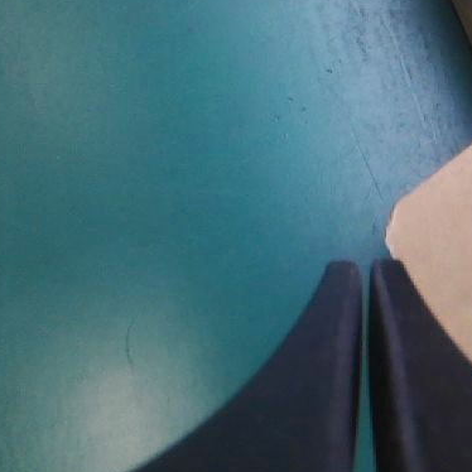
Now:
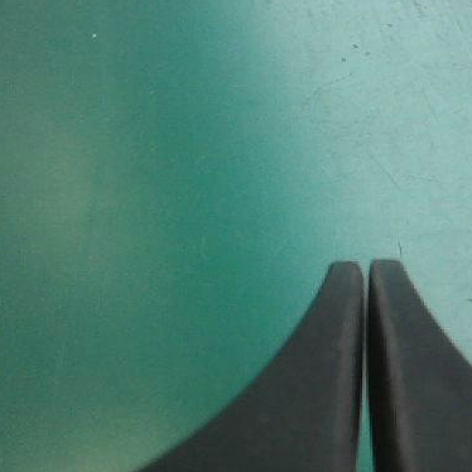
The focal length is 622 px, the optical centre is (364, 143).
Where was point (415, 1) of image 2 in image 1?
[359, 37]
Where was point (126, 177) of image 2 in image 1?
[36, 264]
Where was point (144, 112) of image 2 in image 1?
[51, 183]
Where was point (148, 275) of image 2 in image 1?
[68, 381]
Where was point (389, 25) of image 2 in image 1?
[328, 70]
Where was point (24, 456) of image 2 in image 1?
out of view
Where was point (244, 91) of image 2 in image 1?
[163, 156]
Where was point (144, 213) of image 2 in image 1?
[59, 309]
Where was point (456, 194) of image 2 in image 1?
hidden
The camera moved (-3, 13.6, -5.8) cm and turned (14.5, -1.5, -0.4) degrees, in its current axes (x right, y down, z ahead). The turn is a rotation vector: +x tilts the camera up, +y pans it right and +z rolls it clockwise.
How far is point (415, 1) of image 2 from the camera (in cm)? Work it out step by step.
Match in image 1: (359, 37)
Lens distortion: small
With the camera's turn undone = (359, 37) rotated by (-14.5, 1.5, 0.4) degrees = (376, 196)
Disparity in y = 196 - 1 = 195 px
Pixels from centre = 196 - 143 = 53 px
Depth = (focal length * move down - pixels from centre * move ahead) / disparity = (622 * 13.6 - 53 * (-5.8)) / 195 = (8459.2 - (-307.4)) / 195 = 8766.6 / 195 = 45.0 cm
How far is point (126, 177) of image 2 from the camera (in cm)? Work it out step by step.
Match in image 1: (36, 264)
Lens distortion: small
With the camera's turn undone = (36, 264) rotated by (-14.5, 1.5, 0.4) degrees = (28, 434)
Disparity in y = 434 - 177 = 257 px
Pixels from centre = 434 - 143 = 291 px
Depth = (focal length * move down - pixels from centre * move ahead) / disparity = (622 * 13.6 - 291 * (-5.8)) / 257 = (8459.2 - (-1687.8)) / 257 = 10147 / 257 = 39.5 cm
